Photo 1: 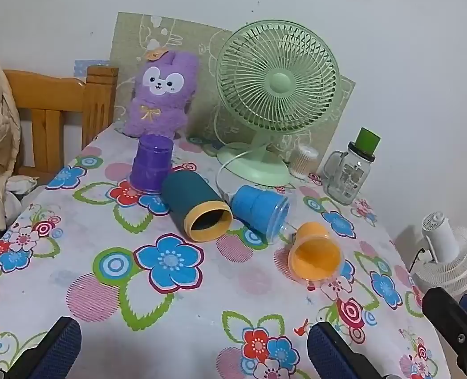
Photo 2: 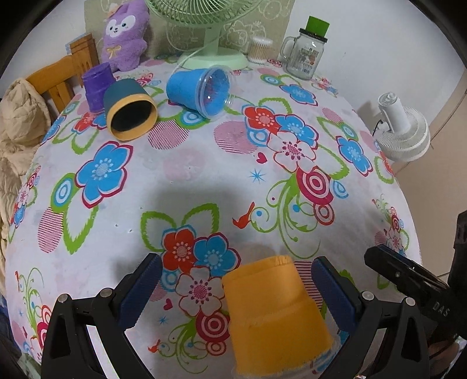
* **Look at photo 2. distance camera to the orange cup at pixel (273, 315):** 8.6 cm
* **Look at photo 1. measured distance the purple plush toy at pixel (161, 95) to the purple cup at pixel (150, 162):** 22.3 cm
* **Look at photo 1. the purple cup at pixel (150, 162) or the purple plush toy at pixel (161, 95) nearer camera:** the purple cup
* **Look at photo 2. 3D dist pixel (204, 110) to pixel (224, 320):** 22.7 cm
